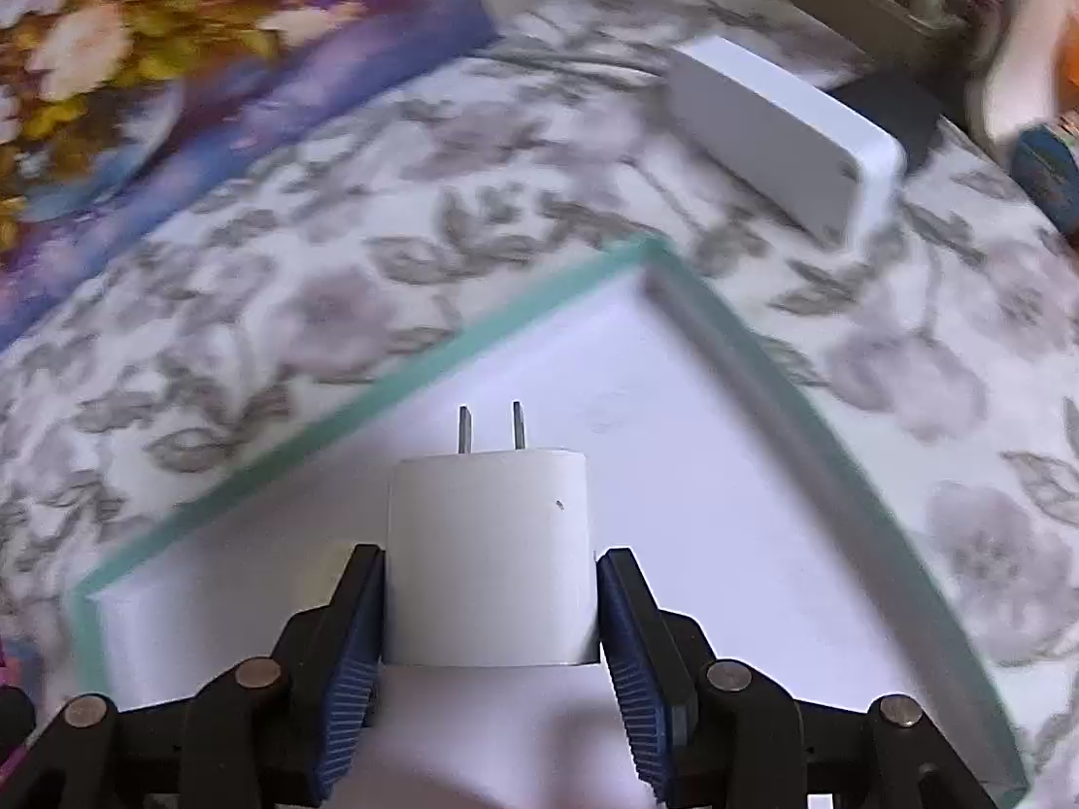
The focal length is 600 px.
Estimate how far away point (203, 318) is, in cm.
30.6
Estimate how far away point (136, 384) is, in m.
0.300
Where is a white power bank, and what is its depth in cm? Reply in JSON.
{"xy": [806, 151], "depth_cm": 19.1}
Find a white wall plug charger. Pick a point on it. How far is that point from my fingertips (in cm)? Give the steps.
Where the fingertips would meet: at (490, 568), depth ~ 12.9 cm
White wall plug charger: at (493, 580), depth ~ 10.6 cm
Forward = object depth - fingertip depth = 10.6 - 12.9 = -2.3 cm
Right of the fingertips ~ 0.0 cm
Down from the fingertips ~ -0.4 cm
Total distance = sqrt(forward**2 + right**2 + down**2) = sqrt((-2.3)**2 + 0.0**2 + (-0.4)**2) = 2.3 cm
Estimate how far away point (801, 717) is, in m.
0.064
